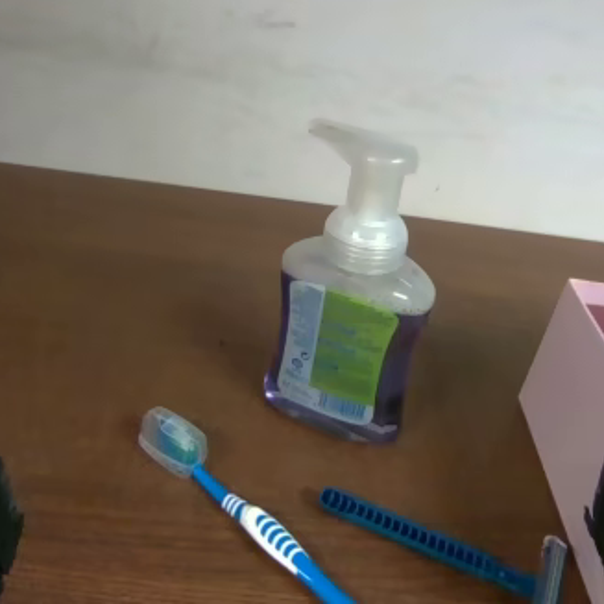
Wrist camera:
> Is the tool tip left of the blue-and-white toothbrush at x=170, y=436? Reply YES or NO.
NO
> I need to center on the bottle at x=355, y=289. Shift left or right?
Right, that's it.
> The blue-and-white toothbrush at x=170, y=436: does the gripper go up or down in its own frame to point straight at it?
It's down.
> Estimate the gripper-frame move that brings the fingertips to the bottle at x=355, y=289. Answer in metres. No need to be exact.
You'd move 0.02m right, 0.06m down and 0.19m forward.
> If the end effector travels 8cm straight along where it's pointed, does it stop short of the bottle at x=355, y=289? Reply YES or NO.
YES
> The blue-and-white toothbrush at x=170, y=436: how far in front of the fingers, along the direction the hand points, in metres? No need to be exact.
The blue-and-white toothbrush at x=170, y=436: 0.16m.
